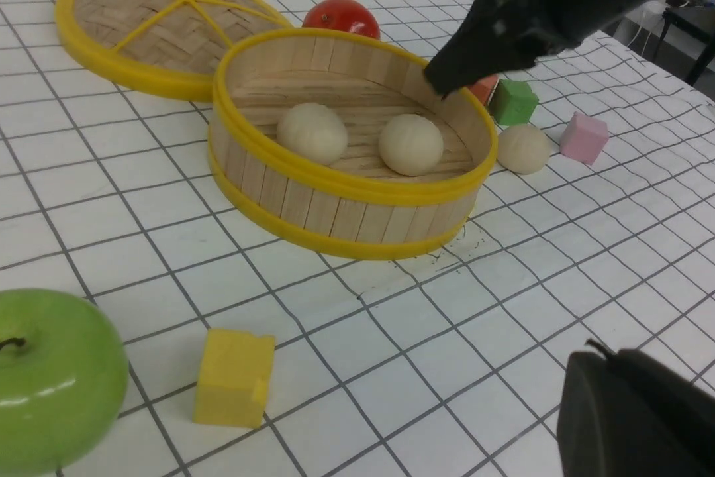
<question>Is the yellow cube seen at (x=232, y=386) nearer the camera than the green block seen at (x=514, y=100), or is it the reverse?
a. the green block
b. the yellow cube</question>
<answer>b</answer>
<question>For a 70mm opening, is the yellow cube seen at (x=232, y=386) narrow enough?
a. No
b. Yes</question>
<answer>b</answer>
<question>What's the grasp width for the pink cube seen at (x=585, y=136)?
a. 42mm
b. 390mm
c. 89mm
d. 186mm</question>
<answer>a</answer>
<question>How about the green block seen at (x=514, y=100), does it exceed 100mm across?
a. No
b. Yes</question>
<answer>a</answer>
